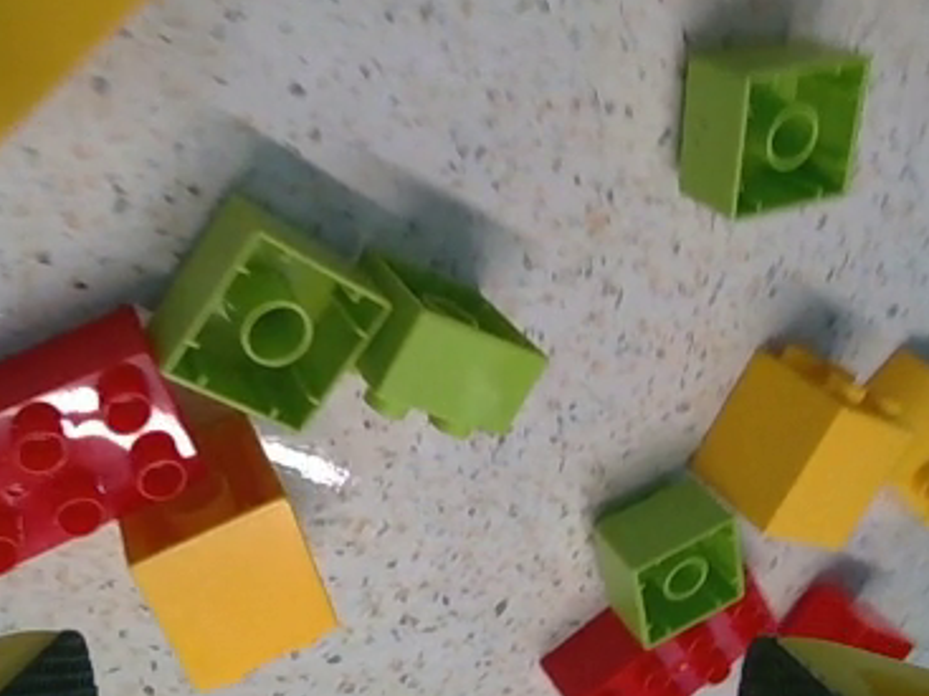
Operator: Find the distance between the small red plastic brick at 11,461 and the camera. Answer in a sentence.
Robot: The z-distance from the camera to the small red plastic brick at 11,461 is 17.3 cm.
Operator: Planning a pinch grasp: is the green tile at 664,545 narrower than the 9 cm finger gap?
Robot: Yes
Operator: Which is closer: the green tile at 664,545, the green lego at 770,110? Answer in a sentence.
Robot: When the green tile at 664,545 and the green lego at 770,110 are compared by distance to the camera, the closer is the green lego.
